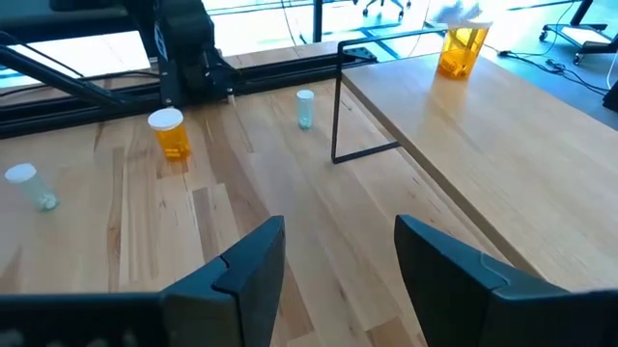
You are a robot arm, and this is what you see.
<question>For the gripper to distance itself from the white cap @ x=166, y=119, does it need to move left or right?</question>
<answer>right</answer>
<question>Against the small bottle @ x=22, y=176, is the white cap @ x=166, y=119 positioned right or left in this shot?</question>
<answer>right</answer>
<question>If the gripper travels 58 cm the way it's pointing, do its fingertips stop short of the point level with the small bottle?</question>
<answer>nope</answer>
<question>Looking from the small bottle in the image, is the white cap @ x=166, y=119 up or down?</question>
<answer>up</answer>
